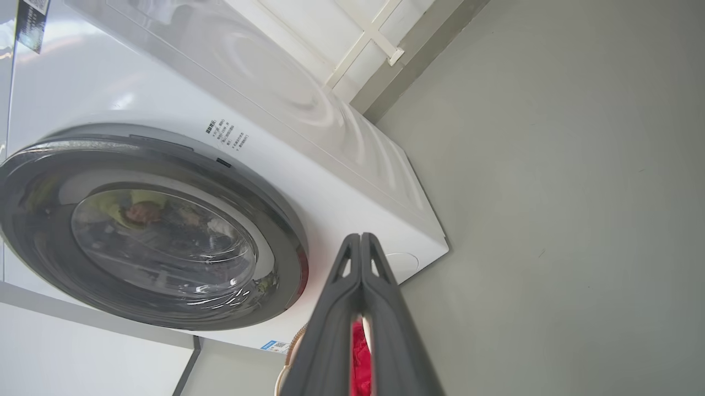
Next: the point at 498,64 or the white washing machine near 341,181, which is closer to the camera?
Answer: white washing machine near 341,181
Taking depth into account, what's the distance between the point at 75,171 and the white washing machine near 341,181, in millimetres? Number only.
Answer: 327
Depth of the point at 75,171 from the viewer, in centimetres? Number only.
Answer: 30.9
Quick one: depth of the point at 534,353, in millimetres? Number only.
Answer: 351
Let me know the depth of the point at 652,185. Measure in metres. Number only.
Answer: 0.332
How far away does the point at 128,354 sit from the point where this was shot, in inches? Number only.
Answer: 48.8
